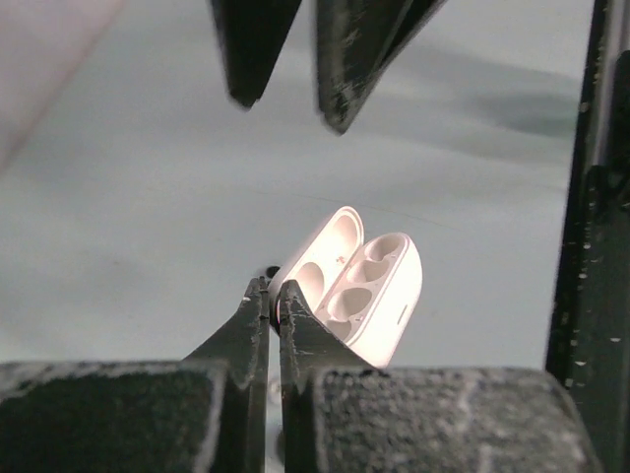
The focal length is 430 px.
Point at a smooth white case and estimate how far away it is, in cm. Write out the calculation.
Position in the image: (358, 280)
Edges: (304, 244), (411, 314)
Apparent size = √((411 − 304)² + (314 − 244)²) = 128 px
Real size ≈ 4.7 cm
Depth = focal length × real size ÷ apparent size = 430 × 4.7 ÷ 128 = 15.8 cm
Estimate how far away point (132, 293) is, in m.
0.48
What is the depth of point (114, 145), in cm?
58.3
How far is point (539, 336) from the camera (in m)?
0.39
